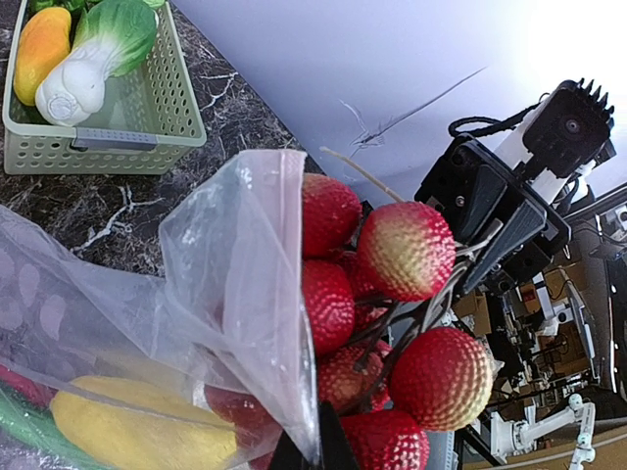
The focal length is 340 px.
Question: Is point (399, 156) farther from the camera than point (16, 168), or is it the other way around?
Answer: point (399, 156)

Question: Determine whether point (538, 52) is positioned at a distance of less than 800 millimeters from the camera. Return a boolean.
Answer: true

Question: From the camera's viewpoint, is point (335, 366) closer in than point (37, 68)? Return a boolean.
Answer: true

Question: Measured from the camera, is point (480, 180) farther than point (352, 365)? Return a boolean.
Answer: true

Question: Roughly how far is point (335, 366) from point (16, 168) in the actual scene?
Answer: 315 millimeters

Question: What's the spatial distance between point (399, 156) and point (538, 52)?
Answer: 380 millimeters

